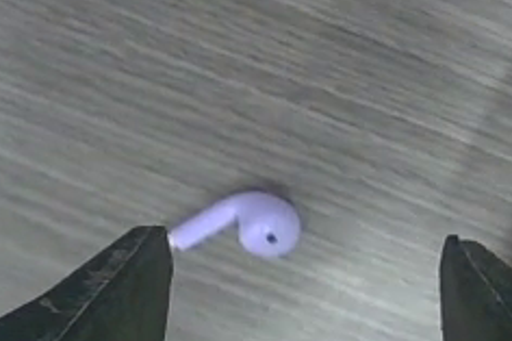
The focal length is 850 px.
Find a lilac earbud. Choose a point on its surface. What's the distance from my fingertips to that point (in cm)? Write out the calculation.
Where the fingertips would meet: at (300, 247), depth ≈ 14.9 cm
Lilac earbud: at (265, 222), depth ≈ 20.5 cm
Ahead = object depth - fingertip depth = 20.5 - 14.9 = 5.6 cm
Right of the fingertips ≈ -0.9 cm
Down from the fingertips ≈ 0.0 cm
Total distance = sqrt(ahead^2 + right^2 + down^2) = sqrt(5.6^2 + (-0.9)^2 + 0.0^2) = 5.7 cm
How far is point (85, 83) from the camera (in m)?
0.21
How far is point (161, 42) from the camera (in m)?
0.20
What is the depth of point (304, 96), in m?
0.21
